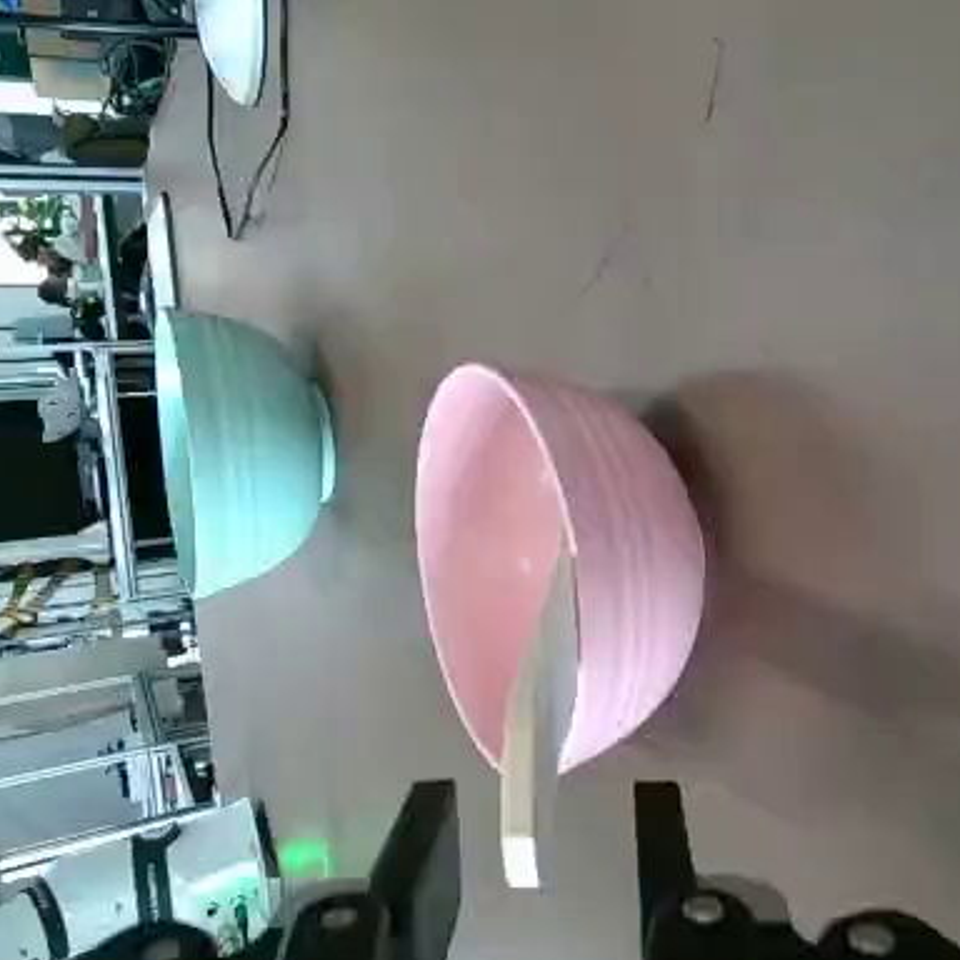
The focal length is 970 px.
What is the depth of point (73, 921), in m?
1.047
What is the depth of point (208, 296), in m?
1.144
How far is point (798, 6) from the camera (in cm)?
22.3
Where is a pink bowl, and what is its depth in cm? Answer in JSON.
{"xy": [593, 483], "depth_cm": 23.5}
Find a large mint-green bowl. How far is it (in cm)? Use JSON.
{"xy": [243, 426], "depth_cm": 58.9}
